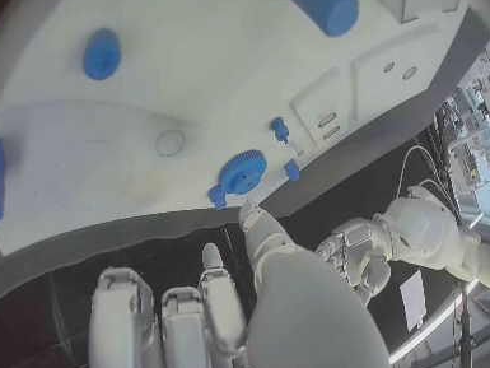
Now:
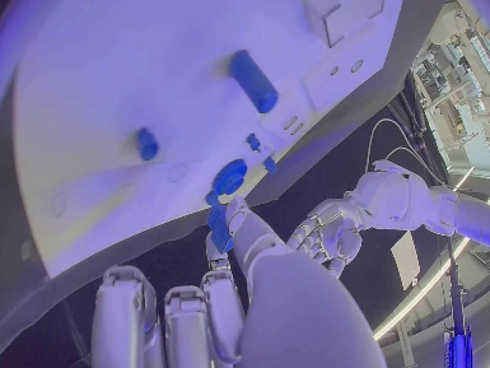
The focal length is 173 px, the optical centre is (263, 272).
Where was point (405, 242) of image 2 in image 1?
[414, 281]
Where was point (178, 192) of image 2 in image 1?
[172, 175]
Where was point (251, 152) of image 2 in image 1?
[275, 142]
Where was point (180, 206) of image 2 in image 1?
[174, 196]
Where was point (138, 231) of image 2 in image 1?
[115, 217]
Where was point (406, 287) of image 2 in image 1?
[411, 327]
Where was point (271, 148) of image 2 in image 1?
[299, 147]
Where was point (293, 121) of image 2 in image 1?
[330, 119]
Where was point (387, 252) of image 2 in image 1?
[396, 290]
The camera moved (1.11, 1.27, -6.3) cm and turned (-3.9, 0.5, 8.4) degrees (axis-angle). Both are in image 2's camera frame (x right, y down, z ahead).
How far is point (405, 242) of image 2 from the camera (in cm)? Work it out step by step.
In image 1: (414, 281)
Lens distortion: too large to triangulate
Depth by eye ~ 104.4 cm
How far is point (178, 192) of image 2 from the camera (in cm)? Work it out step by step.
In image 1: (172, 175)
Lens distortion: too large to triangulate
Depth by eye ~ 20.0 cm
